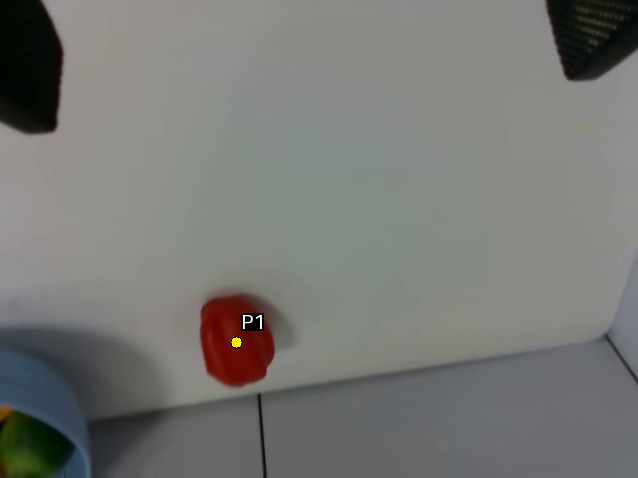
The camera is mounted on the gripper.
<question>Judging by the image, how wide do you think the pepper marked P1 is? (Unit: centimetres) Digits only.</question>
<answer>6.4</answer>
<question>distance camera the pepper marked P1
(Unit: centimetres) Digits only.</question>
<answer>53.6</answer>
